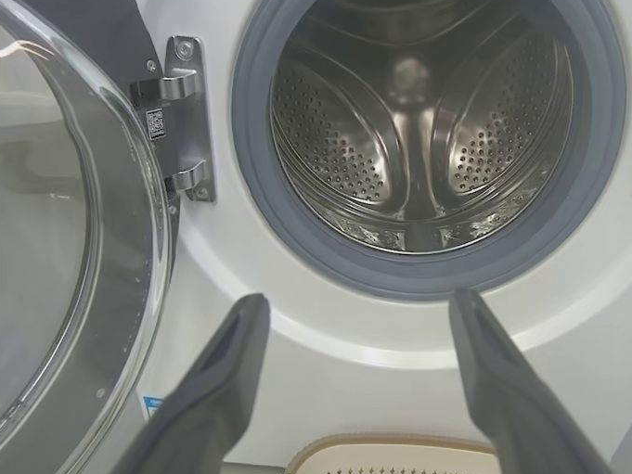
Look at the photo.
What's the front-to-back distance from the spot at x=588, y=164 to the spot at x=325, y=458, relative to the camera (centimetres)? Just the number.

13.1

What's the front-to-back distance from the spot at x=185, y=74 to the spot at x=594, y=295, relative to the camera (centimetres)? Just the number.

5.8

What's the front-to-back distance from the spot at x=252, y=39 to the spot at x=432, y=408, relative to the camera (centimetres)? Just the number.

15.6

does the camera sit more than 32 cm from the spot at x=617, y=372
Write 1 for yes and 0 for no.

1

